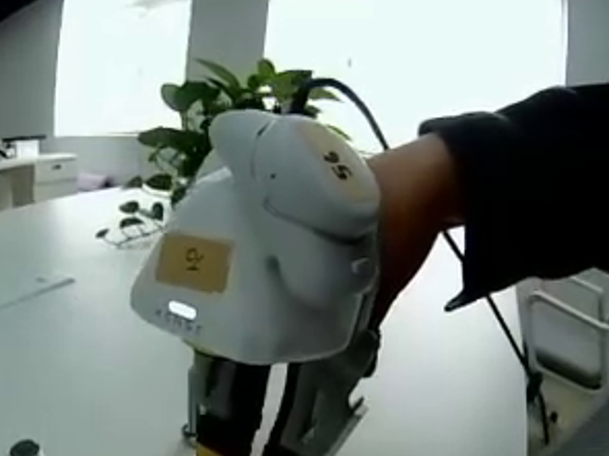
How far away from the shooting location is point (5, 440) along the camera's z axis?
22.3 centimetres

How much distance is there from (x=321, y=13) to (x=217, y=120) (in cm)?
271.9

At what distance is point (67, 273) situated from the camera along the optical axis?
1.832 ft

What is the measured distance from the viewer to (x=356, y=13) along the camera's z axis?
94.81 inches

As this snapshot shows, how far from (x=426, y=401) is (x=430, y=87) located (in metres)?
2.26

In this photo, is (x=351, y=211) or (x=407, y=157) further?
(x=407, y=157)

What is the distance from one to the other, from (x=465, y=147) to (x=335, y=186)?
0.12 metres

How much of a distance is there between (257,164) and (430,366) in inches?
14.99

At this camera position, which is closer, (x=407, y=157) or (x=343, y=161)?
(x=343, y=161)

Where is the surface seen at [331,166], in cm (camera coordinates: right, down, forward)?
(0.7, -1.6, 10.8)

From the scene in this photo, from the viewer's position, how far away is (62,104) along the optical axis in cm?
358.5

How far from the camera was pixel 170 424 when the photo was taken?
280 millimetres

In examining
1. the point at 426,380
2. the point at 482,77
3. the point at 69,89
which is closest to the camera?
the point at 426,380

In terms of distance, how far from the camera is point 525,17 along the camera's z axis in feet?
6.62

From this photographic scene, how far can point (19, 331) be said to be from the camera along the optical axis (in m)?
0.38

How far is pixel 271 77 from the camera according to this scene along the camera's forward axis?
83.3 cm

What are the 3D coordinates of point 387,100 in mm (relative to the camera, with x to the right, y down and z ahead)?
(481, -750, 2427)

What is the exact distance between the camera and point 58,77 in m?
3.57

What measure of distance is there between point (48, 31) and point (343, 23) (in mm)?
3036

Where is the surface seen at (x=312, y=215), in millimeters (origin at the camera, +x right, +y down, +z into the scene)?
(2, -3, 104)

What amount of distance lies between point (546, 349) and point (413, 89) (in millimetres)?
1599

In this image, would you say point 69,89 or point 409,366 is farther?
point 69,89

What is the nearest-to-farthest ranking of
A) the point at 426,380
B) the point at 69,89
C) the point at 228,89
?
1. the point at 426,380
2. the point at 228,89
3. the point at 69,89
